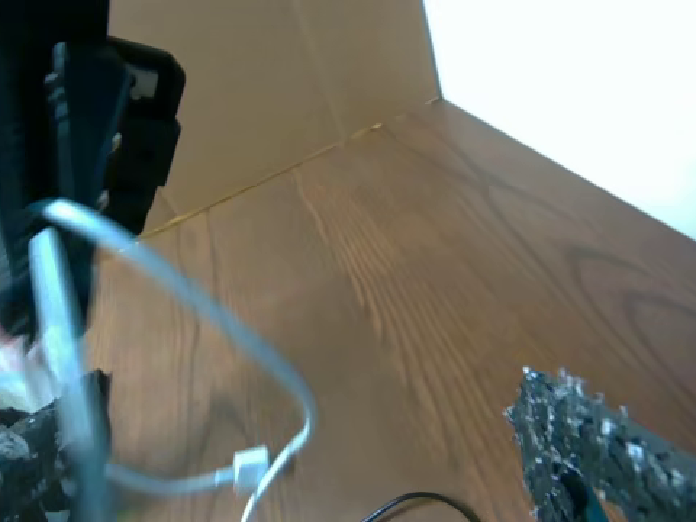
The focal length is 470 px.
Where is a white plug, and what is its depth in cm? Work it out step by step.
Location: (253, 458)
Opposite edges: (251, 448), (251, 490)
Apparent size = 490 - 448 = 42 px
Real size ≈ 4.3 cm
Distance from the camera = focal length × real size / apparent size = 470 × 4.3 / 42 = 48.1 cm
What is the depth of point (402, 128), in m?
0.934
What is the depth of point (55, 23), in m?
0.140
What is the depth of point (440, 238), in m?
0.660
